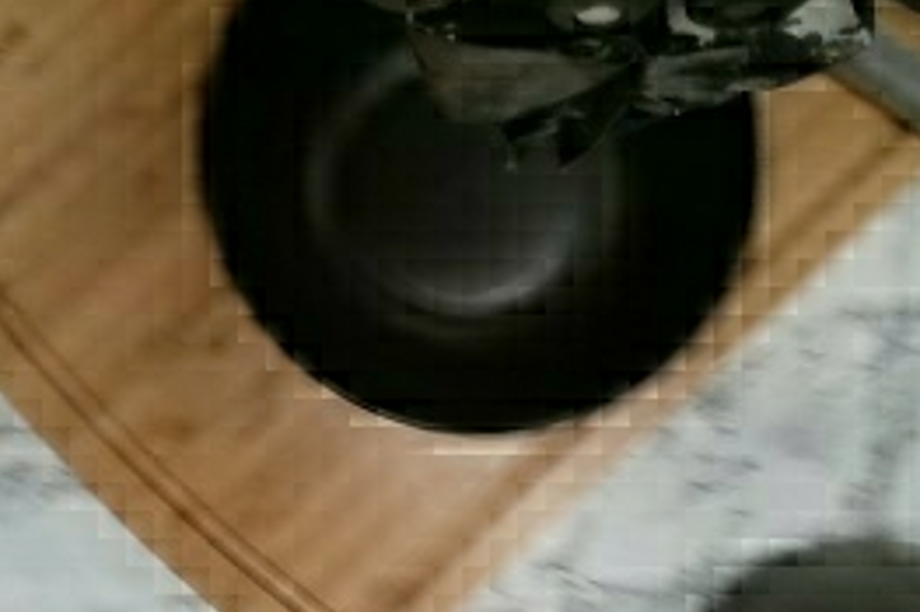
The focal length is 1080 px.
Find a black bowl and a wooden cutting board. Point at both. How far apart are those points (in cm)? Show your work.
Black bowl: pixel (480, 292), depth ≈ 37.9 cm
Wooden cutting board: pixel (8, 106), depth ≈ 39.2 cm
Offset in the image plane ≈ 18.3 cm
Depth offset = 39.2 - 37.9 = 1.3 cm
Total distance = √(offset in the image plane² + depth offset²) = √(18.3² + 1.3²) = 18.3 cm
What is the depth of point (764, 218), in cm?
38.8
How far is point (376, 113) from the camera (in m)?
0.38
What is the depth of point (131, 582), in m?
0.40
